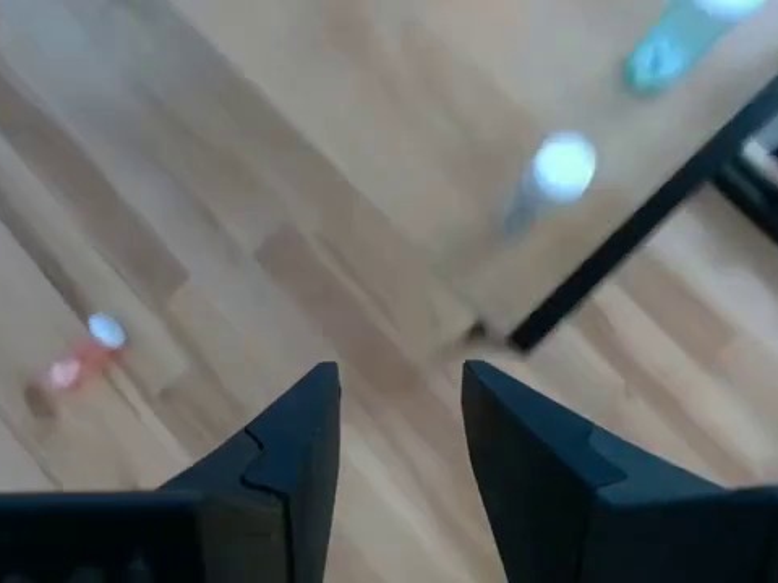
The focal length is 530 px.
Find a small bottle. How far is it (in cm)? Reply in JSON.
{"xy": [559, 172], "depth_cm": 15.9}
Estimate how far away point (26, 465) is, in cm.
39.2
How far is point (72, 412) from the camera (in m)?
0.394
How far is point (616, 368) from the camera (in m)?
0.370
